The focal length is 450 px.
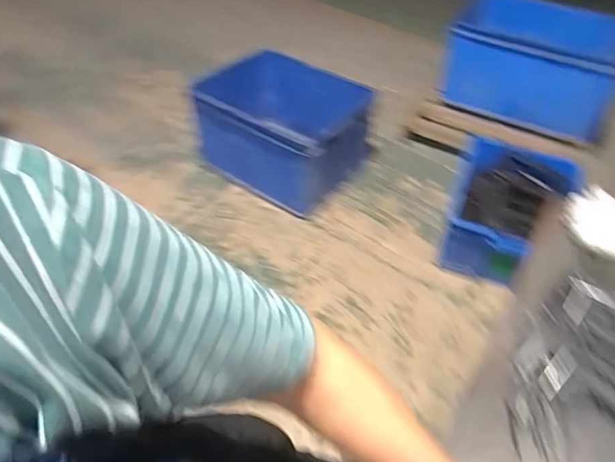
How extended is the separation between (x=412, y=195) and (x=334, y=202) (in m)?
0.33

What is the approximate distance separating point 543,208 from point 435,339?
1.925ft

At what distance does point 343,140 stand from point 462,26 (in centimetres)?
74.5

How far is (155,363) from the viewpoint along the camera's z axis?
0.24 meters

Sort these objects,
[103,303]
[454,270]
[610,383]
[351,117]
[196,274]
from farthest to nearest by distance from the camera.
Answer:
1. [351,117]
2. [454,270]
3. [610,383]
4. [196,274]
5. [103,303]

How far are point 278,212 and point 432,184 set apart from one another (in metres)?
0.66

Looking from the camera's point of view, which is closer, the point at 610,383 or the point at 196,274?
the point at 196,274

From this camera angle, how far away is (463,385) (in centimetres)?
122.5

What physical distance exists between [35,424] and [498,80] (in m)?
2.19

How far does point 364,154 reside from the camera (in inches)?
76.22

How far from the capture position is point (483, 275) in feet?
4.84

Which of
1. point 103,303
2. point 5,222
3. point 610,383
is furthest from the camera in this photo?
point 610,383

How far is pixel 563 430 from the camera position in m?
0.46

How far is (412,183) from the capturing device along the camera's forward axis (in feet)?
6.14

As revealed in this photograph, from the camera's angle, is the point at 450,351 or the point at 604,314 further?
the point at 450,351

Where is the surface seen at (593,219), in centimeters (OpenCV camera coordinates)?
(43.1, -1.8, 65.4)

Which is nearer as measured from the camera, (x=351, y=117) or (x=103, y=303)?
(x=103, y=303)

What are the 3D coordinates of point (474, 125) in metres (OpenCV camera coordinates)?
(0.754, -0.475, 1.985)

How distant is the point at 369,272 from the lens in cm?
155.6

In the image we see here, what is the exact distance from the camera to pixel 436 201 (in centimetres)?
179.3

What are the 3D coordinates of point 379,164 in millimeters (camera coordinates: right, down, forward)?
(316, -287, 1938)

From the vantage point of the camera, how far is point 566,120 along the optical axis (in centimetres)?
192.9

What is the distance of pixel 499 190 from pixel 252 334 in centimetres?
153.2
